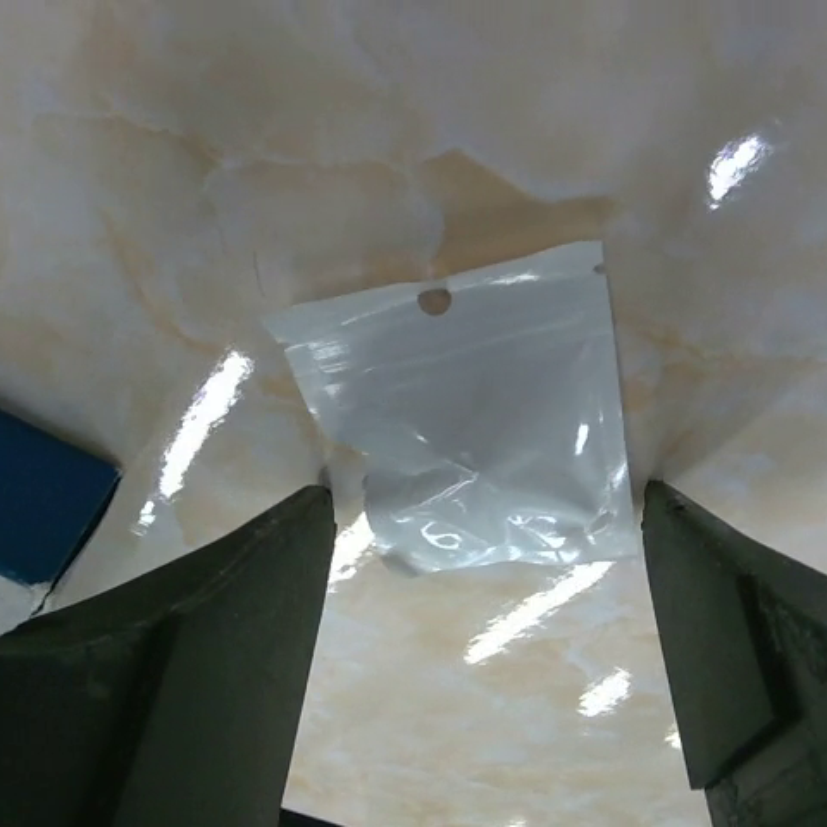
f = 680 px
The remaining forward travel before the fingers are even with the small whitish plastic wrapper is 0.3 inches.
